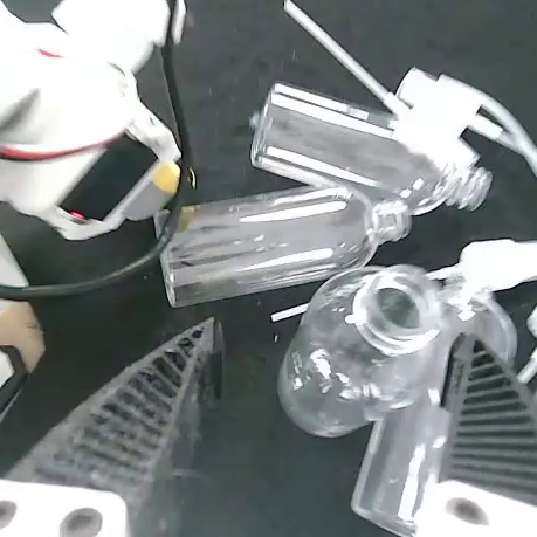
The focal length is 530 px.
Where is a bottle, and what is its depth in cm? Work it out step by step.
Pixel: (301, 235)
Edge pixels: (276, 192), (293, 284)
Apparent span = sqrt((293 - 276)^2 + (284 - 192)^2) = 94 px
Actual span ≈ 4.2 cm
Distance from the camera = focal length * actual span / apparent span = 530 * 4.2 / 94 = 23.7 cm
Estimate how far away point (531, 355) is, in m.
0.237
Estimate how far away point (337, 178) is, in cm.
23.7
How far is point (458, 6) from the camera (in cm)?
31.5
